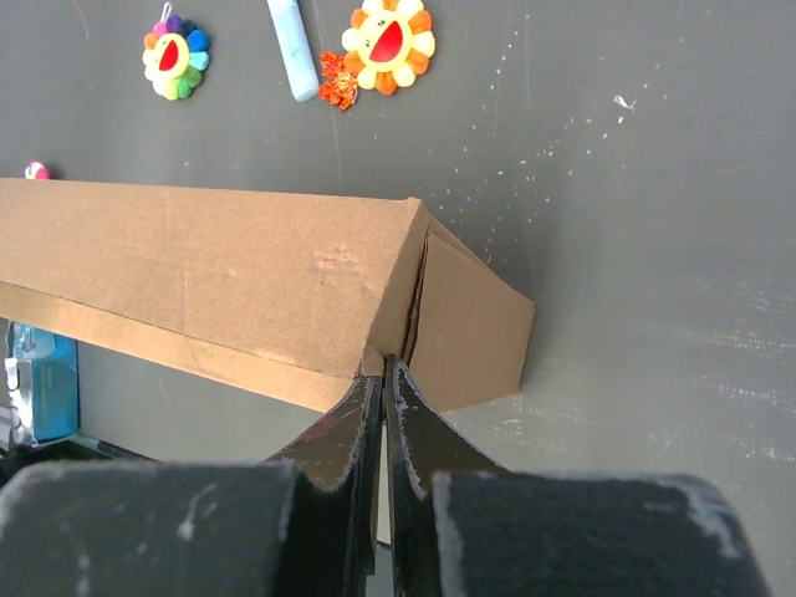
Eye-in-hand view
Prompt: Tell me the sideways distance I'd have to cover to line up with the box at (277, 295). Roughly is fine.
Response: The left/right displacement of the box at (277, 295) relative to the tool tip is 0.03 metres left.

